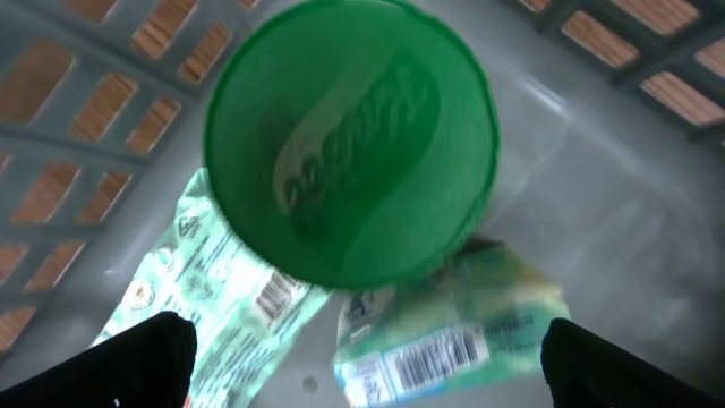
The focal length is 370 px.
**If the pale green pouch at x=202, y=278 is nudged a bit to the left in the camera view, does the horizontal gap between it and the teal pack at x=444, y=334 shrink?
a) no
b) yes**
a) no

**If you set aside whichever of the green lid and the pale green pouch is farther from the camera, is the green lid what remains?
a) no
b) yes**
b) yes

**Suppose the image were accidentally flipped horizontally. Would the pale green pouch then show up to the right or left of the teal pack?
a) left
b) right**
b) right

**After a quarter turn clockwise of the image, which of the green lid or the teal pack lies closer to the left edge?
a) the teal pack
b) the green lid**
a) the teal pack

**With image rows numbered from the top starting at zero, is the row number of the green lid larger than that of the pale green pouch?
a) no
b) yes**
a) no

